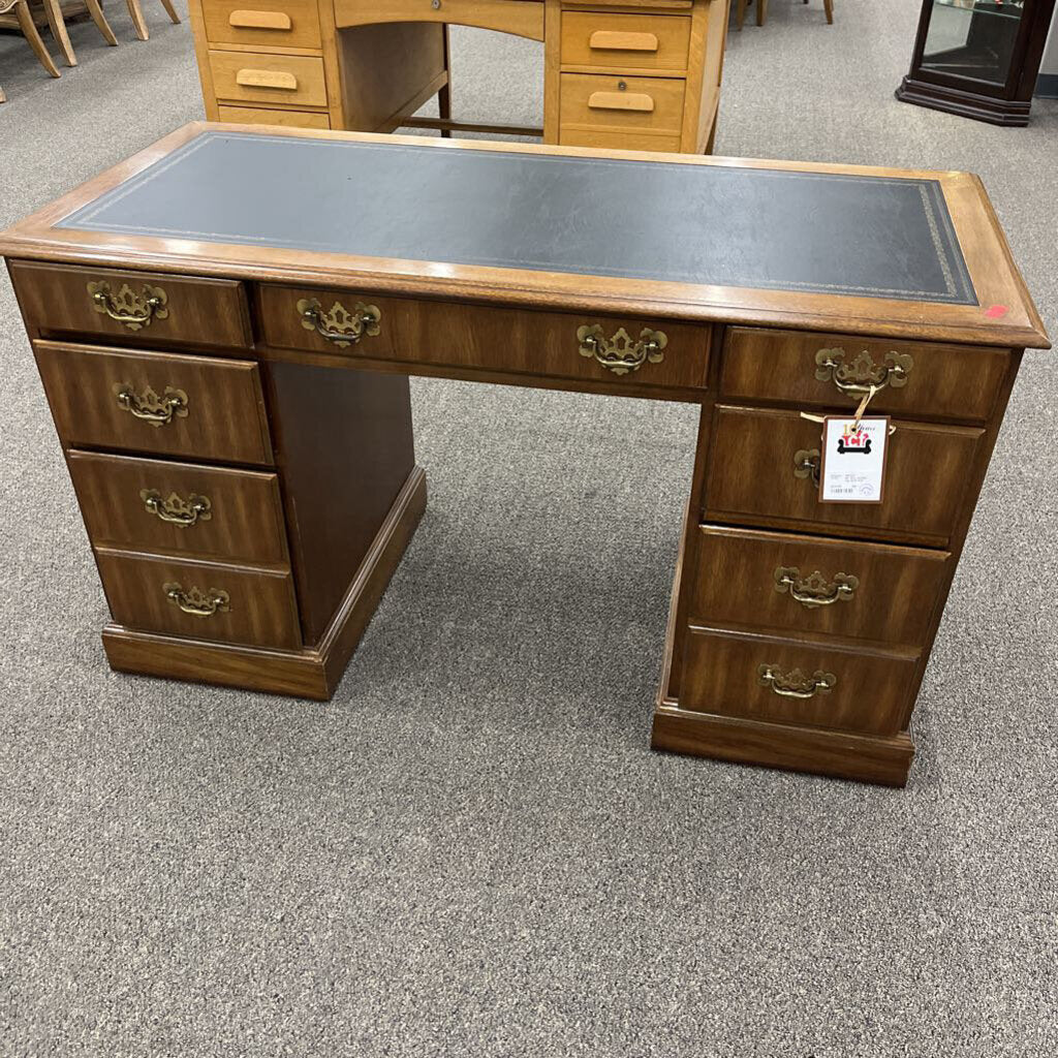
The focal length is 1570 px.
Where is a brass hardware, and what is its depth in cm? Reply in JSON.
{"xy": [863, 370], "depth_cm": 197.8}
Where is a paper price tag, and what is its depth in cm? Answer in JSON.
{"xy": [852, 459], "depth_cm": 203.2}
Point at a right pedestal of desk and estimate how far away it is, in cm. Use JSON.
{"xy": [811, 565], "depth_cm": 215.9}
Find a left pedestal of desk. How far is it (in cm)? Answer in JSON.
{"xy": [219, 477], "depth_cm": 227.0}
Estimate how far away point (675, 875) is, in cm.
220.8
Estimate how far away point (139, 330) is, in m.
2.145
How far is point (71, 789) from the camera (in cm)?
232.4
